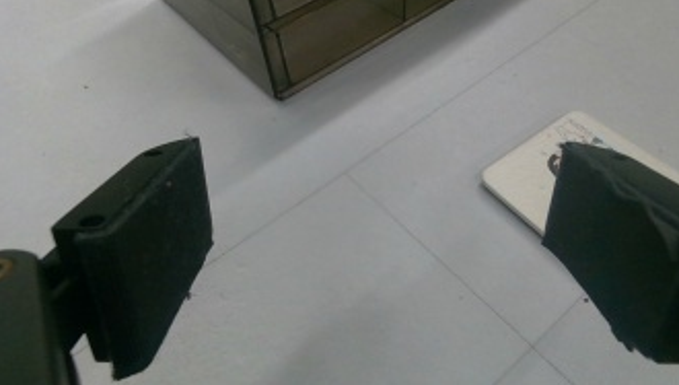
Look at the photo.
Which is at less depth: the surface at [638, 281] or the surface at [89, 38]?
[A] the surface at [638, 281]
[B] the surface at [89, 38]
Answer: [A]
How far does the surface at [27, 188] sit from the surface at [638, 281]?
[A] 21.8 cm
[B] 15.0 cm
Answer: [A]
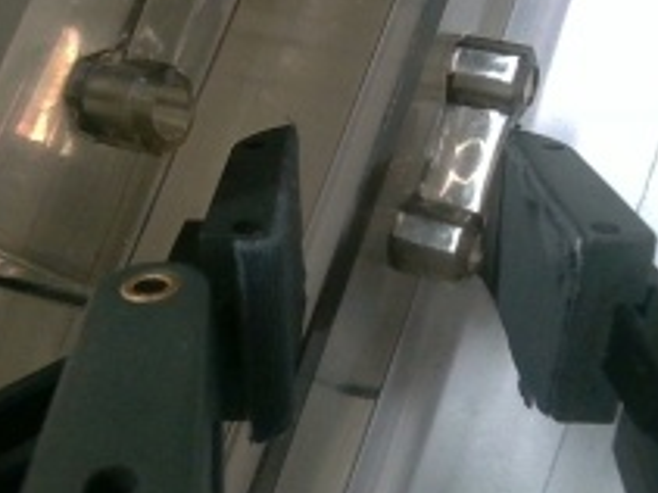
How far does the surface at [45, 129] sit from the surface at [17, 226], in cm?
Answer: 1.1 cm
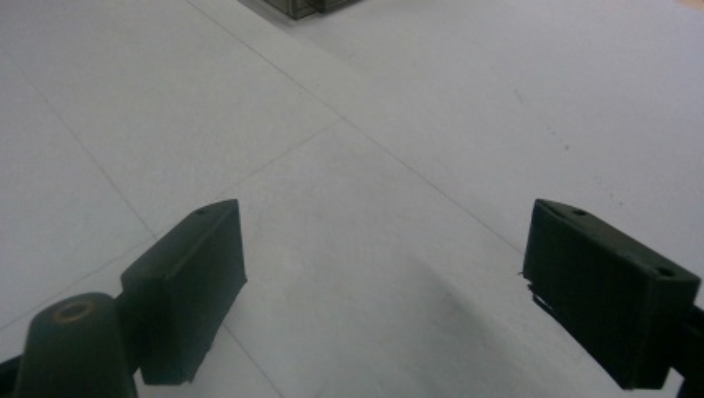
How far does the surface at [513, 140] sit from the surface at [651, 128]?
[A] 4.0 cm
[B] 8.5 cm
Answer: [B]
